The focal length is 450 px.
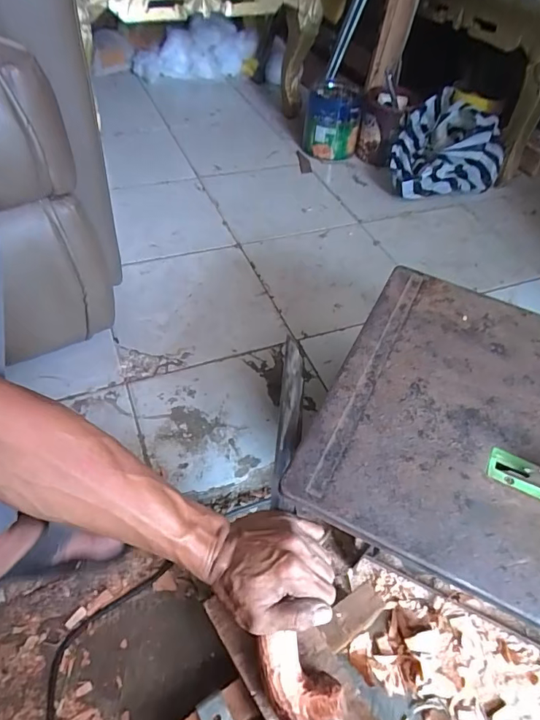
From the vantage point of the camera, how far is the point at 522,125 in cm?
111.4

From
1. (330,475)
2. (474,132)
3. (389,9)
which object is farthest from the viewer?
(389,9)

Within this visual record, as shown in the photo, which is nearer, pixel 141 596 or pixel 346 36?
pixel 141 596

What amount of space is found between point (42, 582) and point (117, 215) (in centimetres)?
74.3

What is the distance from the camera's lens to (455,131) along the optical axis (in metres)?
1.165

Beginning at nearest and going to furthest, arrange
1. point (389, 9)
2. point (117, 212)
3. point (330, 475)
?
point (330, 475)
point (117, 212)
point (389, 9)

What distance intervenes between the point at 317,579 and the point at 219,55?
62.54 inches

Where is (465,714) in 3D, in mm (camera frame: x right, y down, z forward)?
(206, 372, 459)

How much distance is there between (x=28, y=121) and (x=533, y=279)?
3.079 ft

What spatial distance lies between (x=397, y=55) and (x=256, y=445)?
4.266 ft

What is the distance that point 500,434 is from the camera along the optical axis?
40.9cm

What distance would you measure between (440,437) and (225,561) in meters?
0.222

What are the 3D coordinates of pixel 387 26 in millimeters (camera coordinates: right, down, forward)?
(329, -927, 1278)

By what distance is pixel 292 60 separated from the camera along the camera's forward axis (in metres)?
1.352

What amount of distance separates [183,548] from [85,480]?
0.104 metres

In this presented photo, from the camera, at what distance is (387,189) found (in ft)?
3.720

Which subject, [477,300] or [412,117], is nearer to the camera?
[477,300]

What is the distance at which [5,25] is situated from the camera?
0.441 meters

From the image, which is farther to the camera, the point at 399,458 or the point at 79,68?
the point at 79,68

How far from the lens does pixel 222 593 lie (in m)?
0.385

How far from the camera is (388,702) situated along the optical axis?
1.523 ft

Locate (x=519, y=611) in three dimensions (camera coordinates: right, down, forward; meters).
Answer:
(0.180, 0.182, 0.318)

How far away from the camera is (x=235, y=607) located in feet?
1.237
